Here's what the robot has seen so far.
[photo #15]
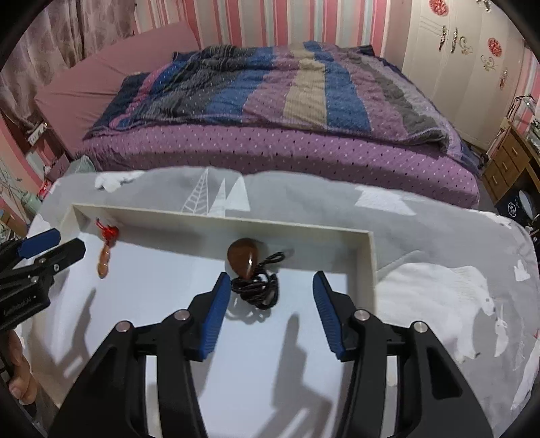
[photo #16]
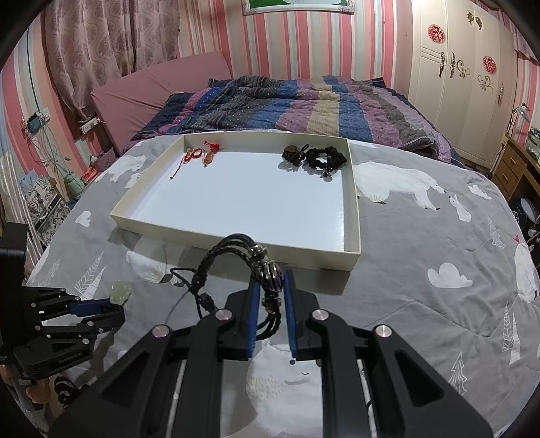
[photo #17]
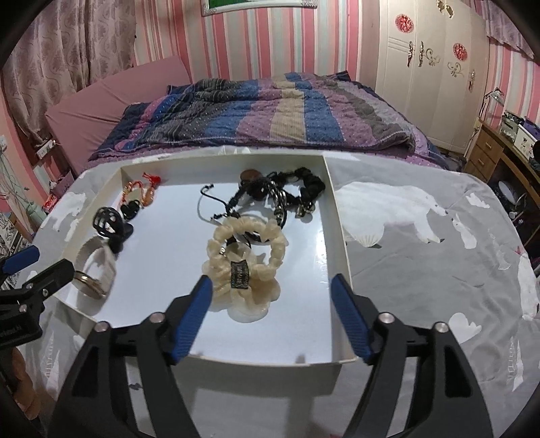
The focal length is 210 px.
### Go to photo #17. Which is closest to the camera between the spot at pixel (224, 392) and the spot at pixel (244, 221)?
Weighing the spot at pixel (224, 392) against the spot at pixel (244, 221) for camera distance, the nearer is the spot at pixel (224, 392).

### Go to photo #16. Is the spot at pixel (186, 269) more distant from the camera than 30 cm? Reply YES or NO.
NO

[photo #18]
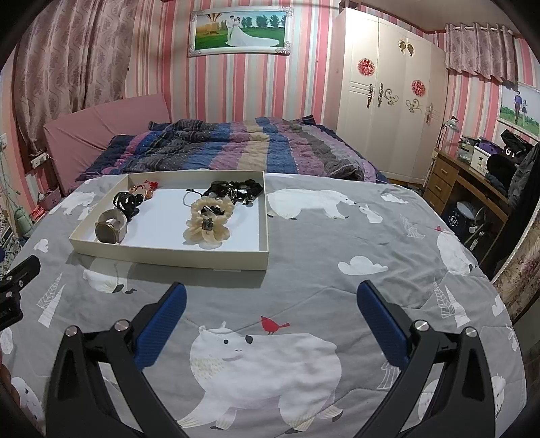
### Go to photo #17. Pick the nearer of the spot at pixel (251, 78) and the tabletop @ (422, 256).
Between the spot at pixel (251, 78) and the tabletop @ (422, 256), the one that comes first in depth is the tabletop @ (422, 256).

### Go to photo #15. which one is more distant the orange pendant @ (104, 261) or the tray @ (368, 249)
Depth comparison of the orange pendant @ (104, 261) and the tray @ (368, 249): the farther is the orange pendant.

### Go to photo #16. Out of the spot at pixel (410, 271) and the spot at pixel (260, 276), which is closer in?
Between the spot at pixel (410, 271) and the spot at pixel (260, 276), the one that comes first in depth is the spot at pixel (260, 276).

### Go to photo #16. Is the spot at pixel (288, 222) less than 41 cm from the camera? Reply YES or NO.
YES

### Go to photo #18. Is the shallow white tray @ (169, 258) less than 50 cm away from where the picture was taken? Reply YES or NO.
YES

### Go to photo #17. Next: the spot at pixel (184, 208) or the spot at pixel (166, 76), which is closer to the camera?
Between the spot at pixel (184, 208) and the spot at pixel (166, 76), the one that comes first in depth is the spot at pixel (184, 208).

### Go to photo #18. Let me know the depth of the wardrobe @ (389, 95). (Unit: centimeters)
The depth of the wardrobe @ (389, 95) is 179.1 cm.

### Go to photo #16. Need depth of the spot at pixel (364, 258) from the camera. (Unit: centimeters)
The estimated depth of the spot at pixel (364, 258) from the camera is 21.1 cm.

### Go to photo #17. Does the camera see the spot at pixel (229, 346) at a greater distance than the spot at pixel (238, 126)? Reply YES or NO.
NO

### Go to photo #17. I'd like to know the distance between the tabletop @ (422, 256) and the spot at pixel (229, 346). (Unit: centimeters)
A straight line from the tabletop @ (422, 256) to the spot at pixel (229, 346) would be 21.8 cm long.

